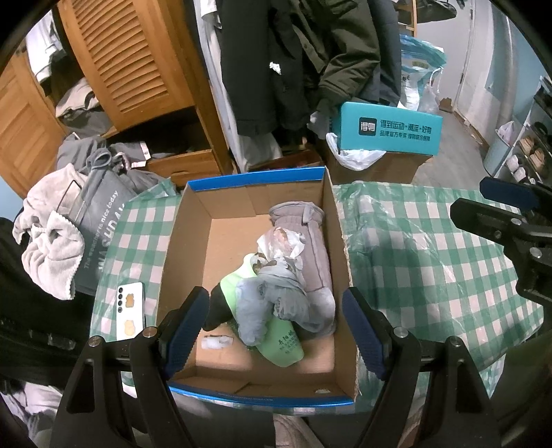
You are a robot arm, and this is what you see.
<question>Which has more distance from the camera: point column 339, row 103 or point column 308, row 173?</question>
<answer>point column 339, row 103</answer>
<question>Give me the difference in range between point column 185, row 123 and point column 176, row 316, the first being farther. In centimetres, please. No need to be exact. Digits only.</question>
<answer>86</answer>
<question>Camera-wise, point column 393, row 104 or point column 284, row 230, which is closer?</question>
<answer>point column 284, row 230</answer>
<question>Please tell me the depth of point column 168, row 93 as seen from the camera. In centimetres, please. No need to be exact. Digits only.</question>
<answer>52</answer>
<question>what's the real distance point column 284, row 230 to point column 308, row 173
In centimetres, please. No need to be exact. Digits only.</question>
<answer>9</answer>
